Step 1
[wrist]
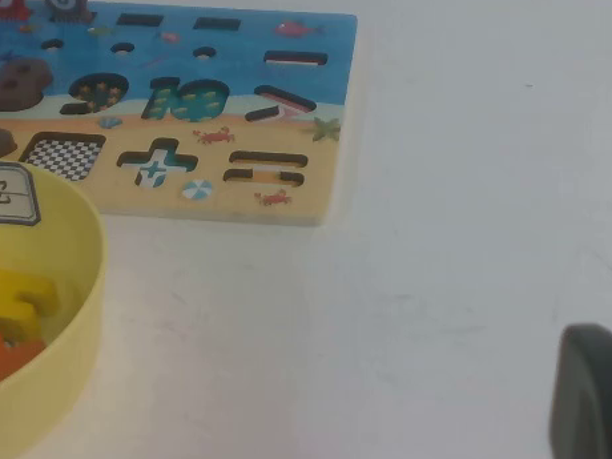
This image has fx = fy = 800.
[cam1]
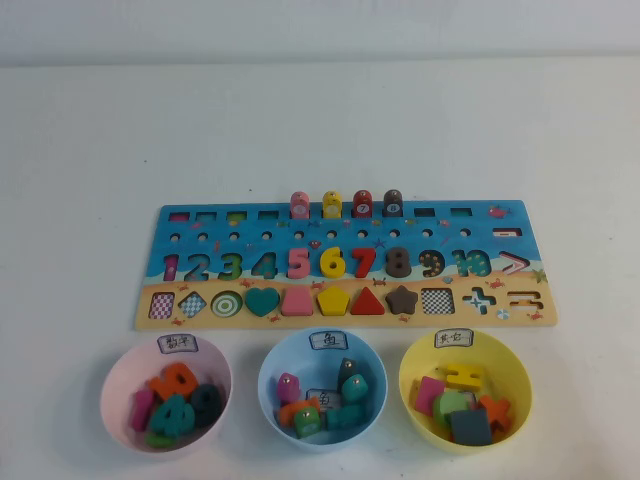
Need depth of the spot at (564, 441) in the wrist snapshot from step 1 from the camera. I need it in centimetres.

about 11.6 cm

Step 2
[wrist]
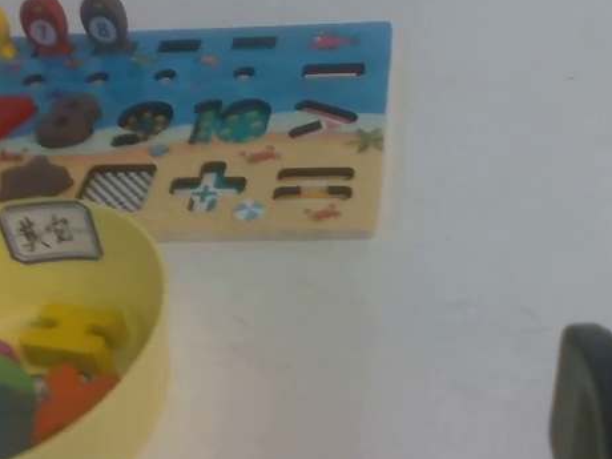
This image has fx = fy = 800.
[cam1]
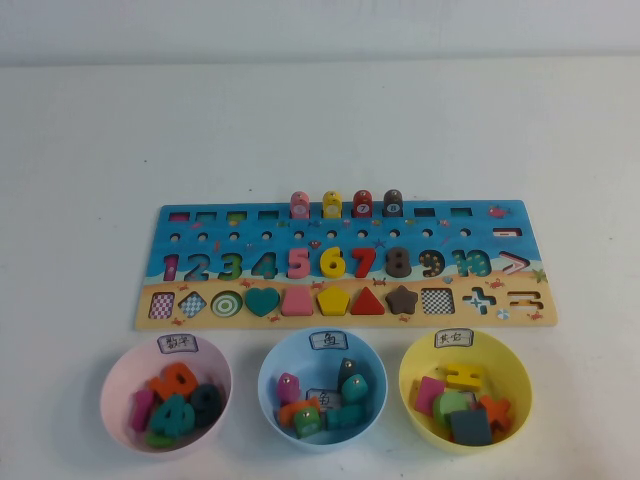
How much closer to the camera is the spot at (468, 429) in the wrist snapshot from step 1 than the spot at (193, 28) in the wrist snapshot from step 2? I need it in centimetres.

20.7 cm

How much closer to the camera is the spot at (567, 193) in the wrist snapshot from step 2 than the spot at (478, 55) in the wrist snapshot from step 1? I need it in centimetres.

8.7 cm

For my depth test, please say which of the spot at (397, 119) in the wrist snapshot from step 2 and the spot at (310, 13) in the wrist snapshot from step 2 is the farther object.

the spot at (310, 13) in the wrist snapshot from step 2

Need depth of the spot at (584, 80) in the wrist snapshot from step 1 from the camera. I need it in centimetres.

about 39.2 cm

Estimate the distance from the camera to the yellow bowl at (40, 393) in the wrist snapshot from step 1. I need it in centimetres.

about 23.4 cm

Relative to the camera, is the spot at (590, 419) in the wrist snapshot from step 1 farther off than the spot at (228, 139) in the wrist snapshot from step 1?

no

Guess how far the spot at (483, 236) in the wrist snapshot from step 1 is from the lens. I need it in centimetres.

about 31.2 cm

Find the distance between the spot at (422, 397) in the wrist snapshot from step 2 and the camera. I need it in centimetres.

about 26.2 cm

